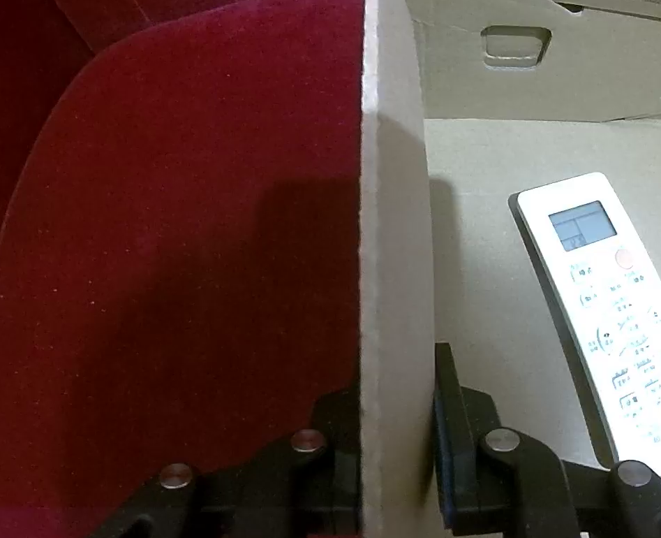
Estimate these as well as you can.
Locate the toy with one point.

I can't see the toy here.

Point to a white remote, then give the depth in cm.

[617, 316], 13.9 centimetres

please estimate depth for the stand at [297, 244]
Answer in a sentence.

This image doesn't seem to have a stand in it.

